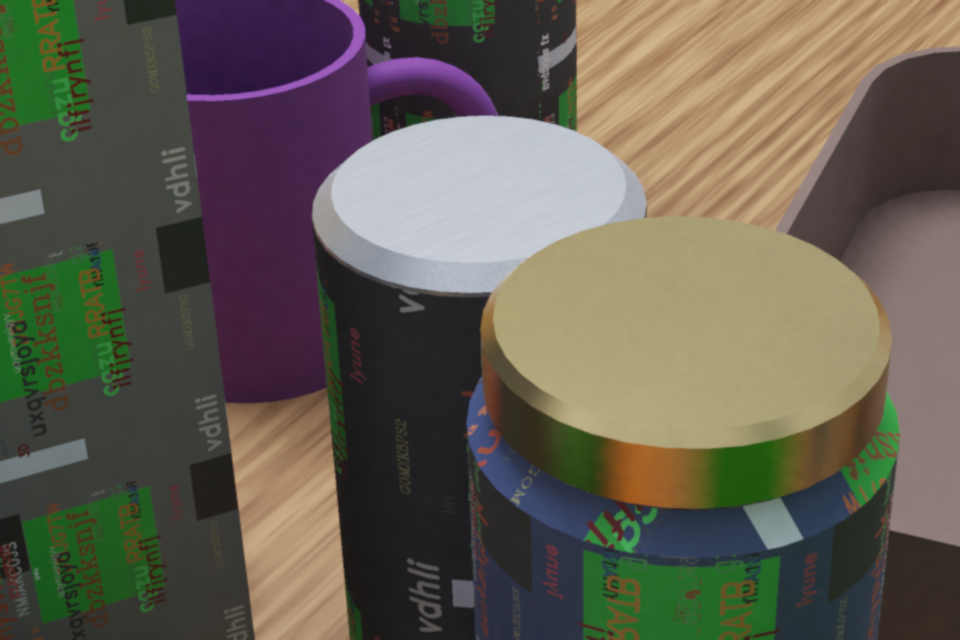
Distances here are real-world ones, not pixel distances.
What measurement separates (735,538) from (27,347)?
0.125 metres

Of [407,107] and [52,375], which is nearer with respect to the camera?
[52,375]

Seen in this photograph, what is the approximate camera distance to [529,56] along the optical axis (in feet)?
1.873

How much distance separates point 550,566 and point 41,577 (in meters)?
0.107

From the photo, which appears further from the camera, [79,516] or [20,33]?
[79,516]

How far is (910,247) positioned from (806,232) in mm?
73

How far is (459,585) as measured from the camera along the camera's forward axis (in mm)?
398

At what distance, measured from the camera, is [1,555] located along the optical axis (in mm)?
348

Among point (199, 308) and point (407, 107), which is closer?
point (199, 308)

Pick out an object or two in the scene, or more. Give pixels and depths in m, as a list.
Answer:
- jar (681, 440): 0.279 m

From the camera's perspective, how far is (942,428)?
0.510 m

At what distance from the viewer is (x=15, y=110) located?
307 mm

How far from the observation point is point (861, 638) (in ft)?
1.033

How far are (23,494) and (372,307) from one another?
0.073m

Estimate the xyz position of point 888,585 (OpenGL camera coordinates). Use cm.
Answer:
(8.6, -5.6, -41.0)

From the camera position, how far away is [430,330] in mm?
364

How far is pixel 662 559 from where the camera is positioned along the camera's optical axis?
0.942 feet

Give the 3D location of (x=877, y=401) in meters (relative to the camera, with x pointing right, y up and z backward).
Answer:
(0.060, -0.012, -0.294)
